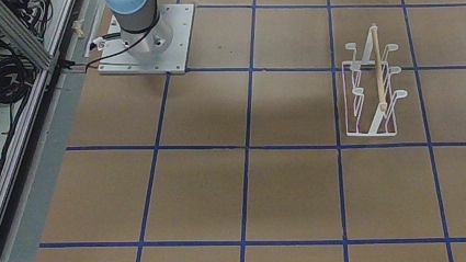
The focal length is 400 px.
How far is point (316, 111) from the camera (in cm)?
111.3
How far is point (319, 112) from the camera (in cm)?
111.1
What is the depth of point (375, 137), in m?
1.07
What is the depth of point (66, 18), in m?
2.14
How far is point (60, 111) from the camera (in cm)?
201.5
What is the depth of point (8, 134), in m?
1.78
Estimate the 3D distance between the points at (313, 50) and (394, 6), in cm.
31.7
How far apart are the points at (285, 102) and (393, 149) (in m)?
0.32
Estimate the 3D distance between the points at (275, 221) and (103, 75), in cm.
65.0
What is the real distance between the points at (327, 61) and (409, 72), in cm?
24.0
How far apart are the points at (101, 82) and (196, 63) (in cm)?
27.4
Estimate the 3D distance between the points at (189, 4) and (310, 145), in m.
0.61
